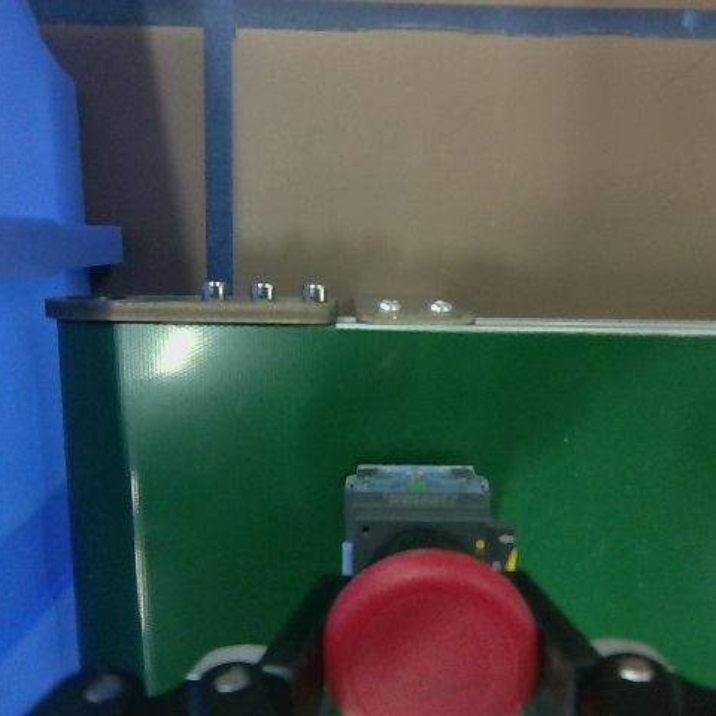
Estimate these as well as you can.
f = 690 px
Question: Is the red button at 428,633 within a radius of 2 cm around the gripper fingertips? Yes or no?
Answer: No.

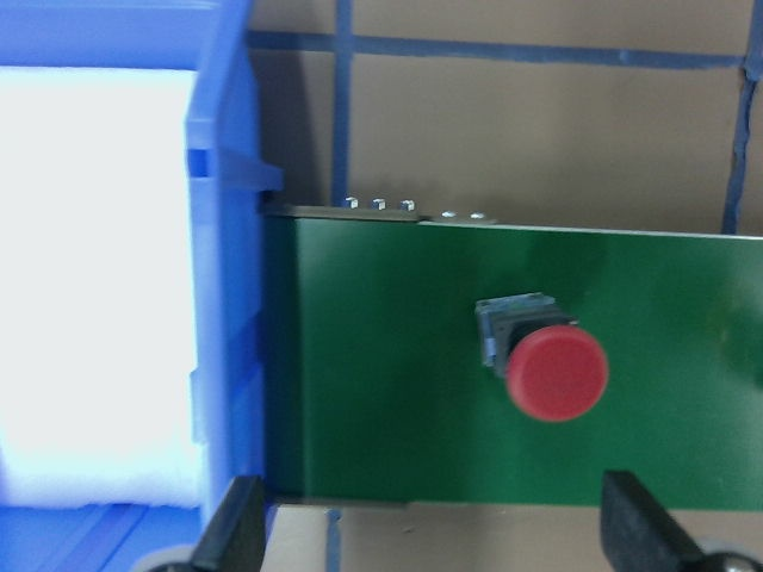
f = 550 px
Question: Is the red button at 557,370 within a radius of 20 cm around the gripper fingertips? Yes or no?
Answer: Yes.

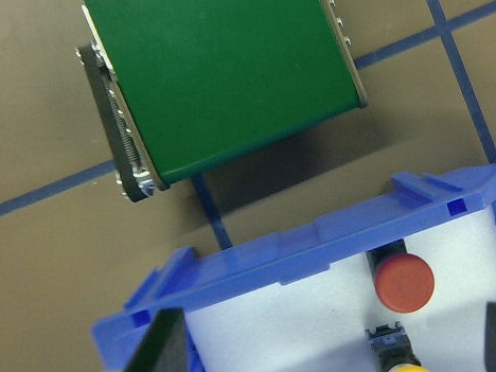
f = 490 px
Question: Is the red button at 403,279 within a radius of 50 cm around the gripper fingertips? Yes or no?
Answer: Yes.

